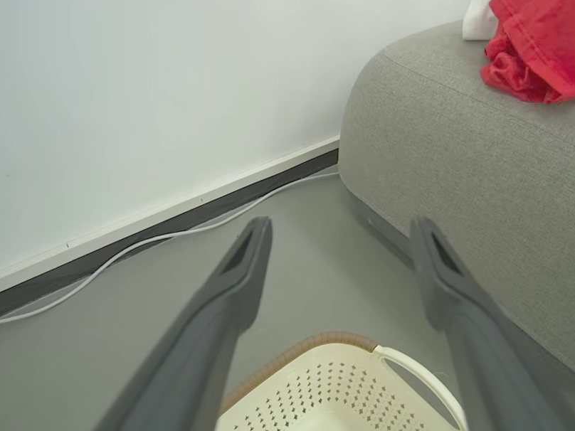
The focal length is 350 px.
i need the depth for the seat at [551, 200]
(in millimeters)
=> The depth is 289mm.
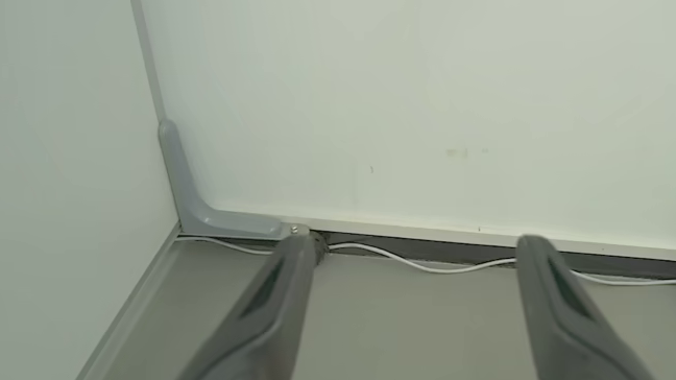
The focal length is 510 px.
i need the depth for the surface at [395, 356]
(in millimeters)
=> The depth is 623mm.
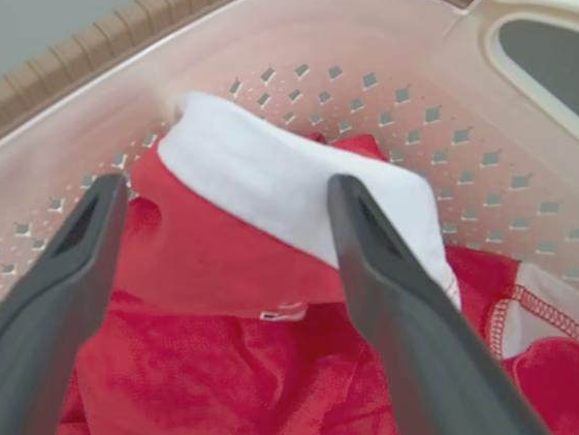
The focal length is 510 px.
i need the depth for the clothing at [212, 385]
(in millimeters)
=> The depth is 150mm.
